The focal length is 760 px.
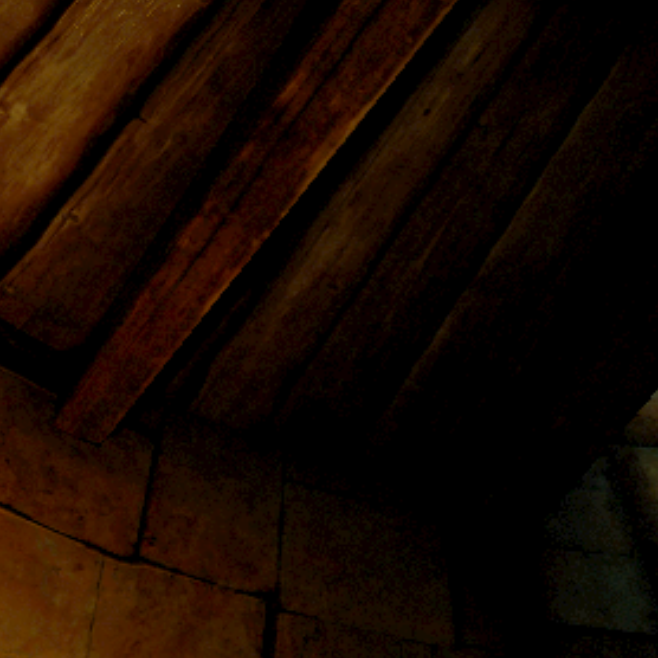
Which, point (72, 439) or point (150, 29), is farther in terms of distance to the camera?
point (72, 439)

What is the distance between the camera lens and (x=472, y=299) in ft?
10.4

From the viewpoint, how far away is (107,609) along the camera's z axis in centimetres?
274

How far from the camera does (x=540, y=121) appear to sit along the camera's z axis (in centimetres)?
268

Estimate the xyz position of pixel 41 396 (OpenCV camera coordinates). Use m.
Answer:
(-1.26, 0.29, 3.12)

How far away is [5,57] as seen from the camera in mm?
2421

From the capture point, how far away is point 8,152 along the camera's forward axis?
265 centimetres

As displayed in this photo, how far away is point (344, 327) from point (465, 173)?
81 cm

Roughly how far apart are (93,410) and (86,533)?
0.50 meters

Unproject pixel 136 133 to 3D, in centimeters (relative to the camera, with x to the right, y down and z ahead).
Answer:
(-69, -69, 263)

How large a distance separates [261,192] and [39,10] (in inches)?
36.5

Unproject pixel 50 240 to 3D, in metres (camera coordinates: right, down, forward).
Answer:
(-1.13, -0.36, 2.92)

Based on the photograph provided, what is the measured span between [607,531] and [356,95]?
2570mm

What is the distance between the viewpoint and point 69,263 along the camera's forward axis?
300 cm

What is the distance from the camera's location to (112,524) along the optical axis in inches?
118

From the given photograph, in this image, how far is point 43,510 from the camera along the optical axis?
9.22 ft

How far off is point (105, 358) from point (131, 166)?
721 mm

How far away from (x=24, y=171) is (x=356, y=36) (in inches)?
54.3

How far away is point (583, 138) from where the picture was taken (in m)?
2.73

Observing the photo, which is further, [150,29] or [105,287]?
[105,287]
